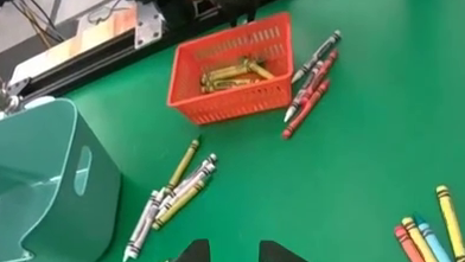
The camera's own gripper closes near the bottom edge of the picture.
Query: From the tips of the fingers, how far is it to the orange crayon located at (408, 247)?
Result: 26.8cm.
Query: How far left or right of the fingertips is the yellowish crayon located at (443, 192)?
Result: 19.8cm right.
Query: how far forward must the claw go to be level with the yellowish crayon located at (443, 192)
Result: 21.2cm.
